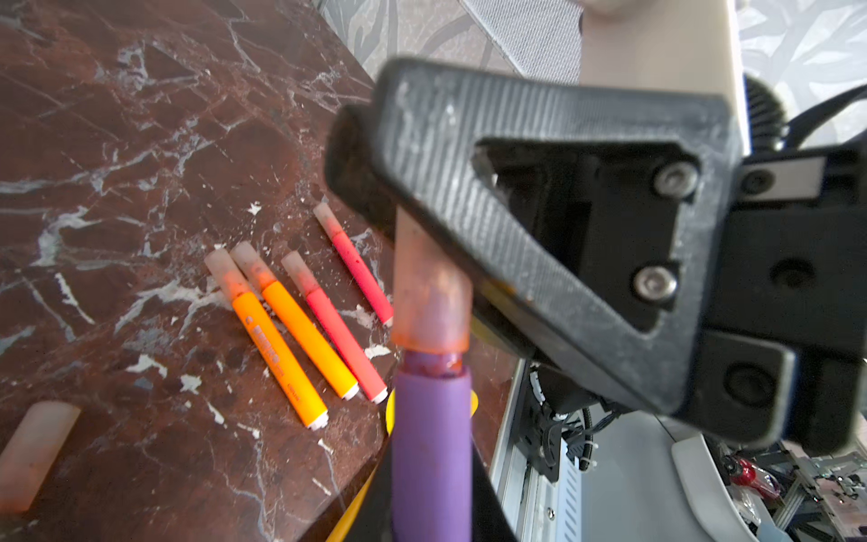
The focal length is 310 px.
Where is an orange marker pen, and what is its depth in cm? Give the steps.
Pixel: (299, 390)
Edge pixels: (214, 251), (321, 426)
Size in pixels = sqrt((321 - 214)^2 + (426 - 251)^2) = 205 px
Physical size: about 13.4 cm
Depth = focal length * physical size / size in pixels = 310 * 13.4 / 205 = 20.3 cm
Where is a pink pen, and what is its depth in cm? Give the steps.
Pixel: (356, 360)
Edge pixels: (289, 254), (382, 400)
Size in pixels = sqrt((382 - 289)^2 + (400 - 254)^2) = 173 px
Physical size: about 13.3 cm
Depth = focal length * physical size / size in pixels = 310 * 13.3 / 173 = 23.8 cm
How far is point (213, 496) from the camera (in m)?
0.16
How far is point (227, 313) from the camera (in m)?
0.21
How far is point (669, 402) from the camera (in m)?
0.06
